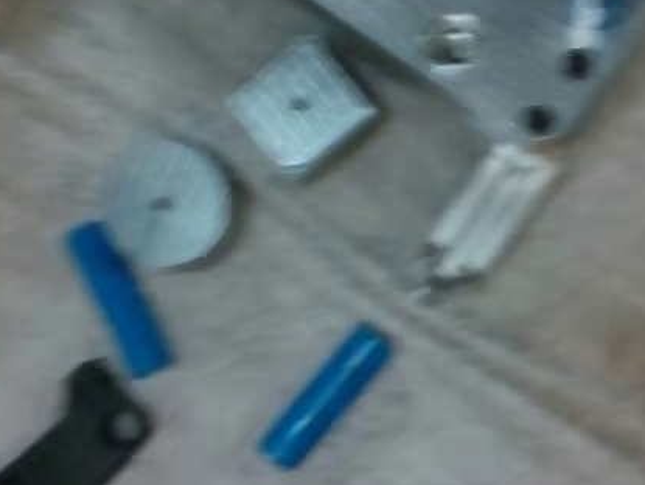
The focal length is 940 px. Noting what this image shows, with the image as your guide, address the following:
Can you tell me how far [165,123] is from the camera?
0.393 meters

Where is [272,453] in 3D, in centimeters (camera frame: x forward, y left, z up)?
(36.1, 1.9, -8.1)

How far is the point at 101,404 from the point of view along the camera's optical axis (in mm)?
377

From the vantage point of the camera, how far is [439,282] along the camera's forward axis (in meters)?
0.358

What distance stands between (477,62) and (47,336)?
0.210 metres

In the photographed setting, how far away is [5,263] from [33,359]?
4.2cm

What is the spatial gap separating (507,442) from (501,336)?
41mm

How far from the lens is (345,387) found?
1.177ft

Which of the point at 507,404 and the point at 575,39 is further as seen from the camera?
the point at 507,404

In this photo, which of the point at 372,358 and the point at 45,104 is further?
the point at 45,104

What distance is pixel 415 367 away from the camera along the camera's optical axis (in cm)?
36.7

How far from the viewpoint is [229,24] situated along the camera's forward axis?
39.1cm

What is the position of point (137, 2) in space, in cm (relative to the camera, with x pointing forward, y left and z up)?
(39.9, 7.6, 9.8)

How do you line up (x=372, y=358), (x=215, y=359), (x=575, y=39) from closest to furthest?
(x=575, y=39) → (x=372, y=358) → (x=215, y=359)

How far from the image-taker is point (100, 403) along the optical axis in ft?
1.238

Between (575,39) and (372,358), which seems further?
(372,358)

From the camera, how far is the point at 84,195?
1.305 ft

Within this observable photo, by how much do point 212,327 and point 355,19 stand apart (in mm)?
137

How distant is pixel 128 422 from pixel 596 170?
0.210 meters

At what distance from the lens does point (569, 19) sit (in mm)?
309

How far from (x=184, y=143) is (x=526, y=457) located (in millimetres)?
185

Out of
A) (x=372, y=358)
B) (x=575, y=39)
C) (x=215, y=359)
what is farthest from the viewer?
(x=215, y=359)

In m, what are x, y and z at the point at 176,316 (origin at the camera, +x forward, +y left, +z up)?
(0.388, 0.060, -0.030)
